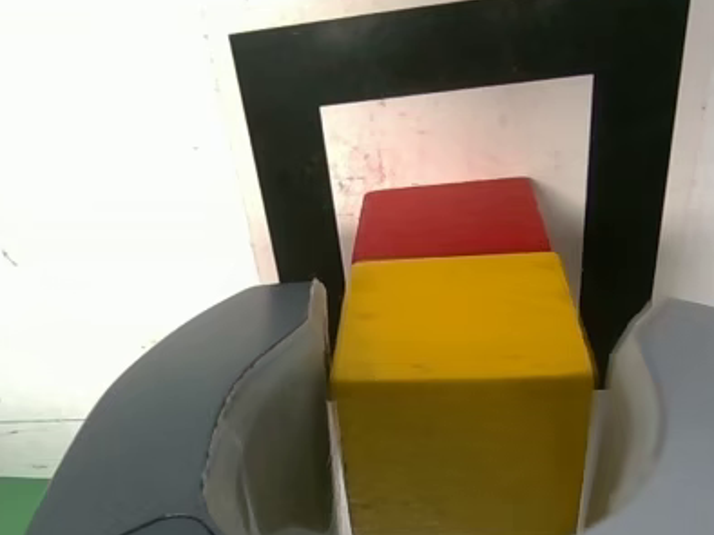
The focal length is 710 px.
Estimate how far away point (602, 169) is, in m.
0.165
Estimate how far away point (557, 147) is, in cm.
16.4
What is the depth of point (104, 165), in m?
0.181
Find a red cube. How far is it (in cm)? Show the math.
Position in the image: (450, 220)
Edge pixels: (357, 224), (540, 214)
Apparent size = sqrt((540 - 357)**2 + (224 - 214)**2) = 183 px
Real size ~ 4.0 cm
Distance from the camera = focal length * real size / apparent size = 710 * 4.0 / 183 = 15.5 cm
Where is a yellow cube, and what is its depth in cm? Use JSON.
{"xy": [463, 398], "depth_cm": 10.9}
